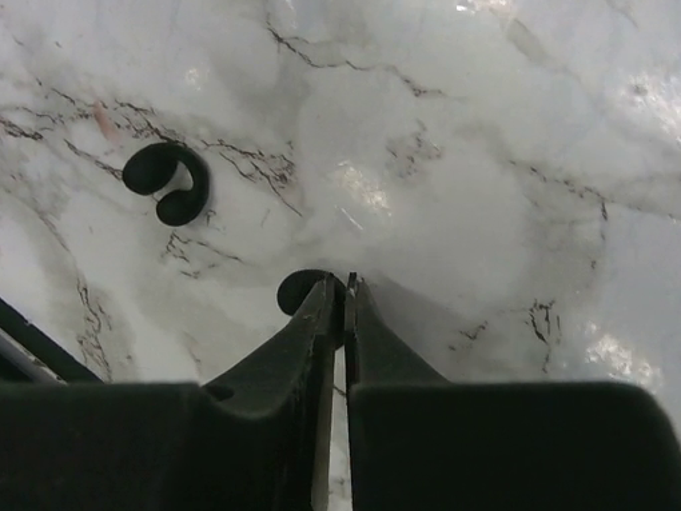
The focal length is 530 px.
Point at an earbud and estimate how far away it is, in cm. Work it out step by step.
Pixel: (148, 171)
Opposite edges: (142, 151), (201, 210)
Size in the image = √((201 - 142)² + (210 - 151)²) = 83 px
True size ≈ 2.6 cm
Depth = focal length × true size / size in the image = 530 × 2.6 / 83 = 16.6 cm
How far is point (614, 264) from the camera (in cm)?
14.2
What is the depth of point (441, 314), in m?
0.158
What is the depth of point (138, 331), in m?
0.192
